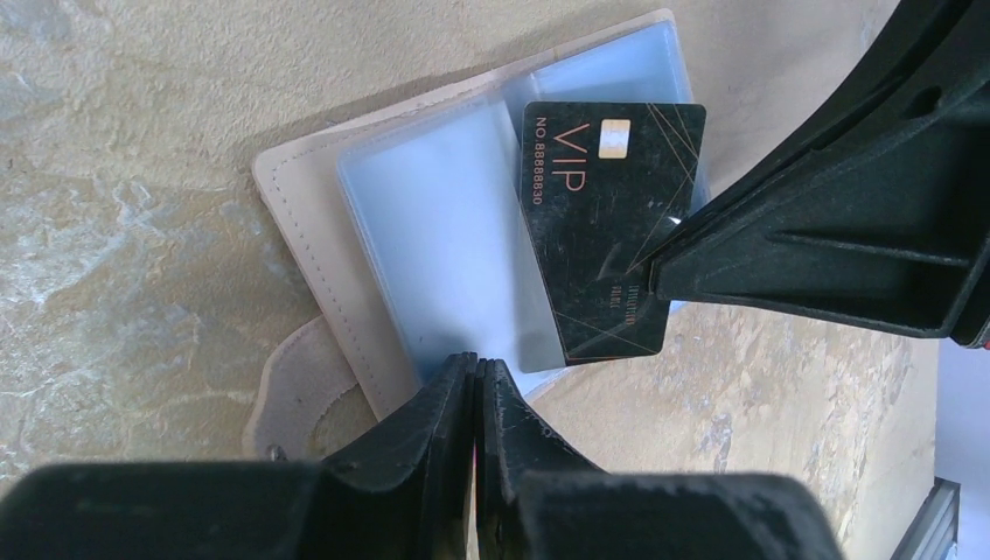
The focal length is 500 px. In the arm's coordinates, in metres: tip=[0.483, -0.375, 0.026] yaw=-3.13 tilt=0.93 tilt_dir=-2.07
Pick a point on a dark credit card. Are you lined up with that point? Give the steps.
Dark credit card: pixel (609, 152)
Where the gripper would land if it went straight down: (460, 360)
Error right in the picture ~ 0.032 m
Error up in the picture ~ 0.063 m
Picture right, in the arm's axes = (cos(yaw), sin(yaw)) = (cos(-3.13), sin(-3.13)) = (-1.000, -0.012)
Picture up, in the arm's axes = (-sin(yaw), cos(yaw)) = (0.012, -1.000)
Move = error right * picture right + error up * picture up = 0.032 * (-1.000, -0.012) + 0.063 * (0.012, -1.000) = (-0.031, -0.063) m
Goal = tip + move = (0.483, -0.375) + (-0.031, -0.063) = (0.452, -0.438) m
Distance to move = sqrt((-0.031)**2 + (-0.063)**2) = 0.070 m
Lined up (within 0.02 m)? 0.070 >= 0.02, so no
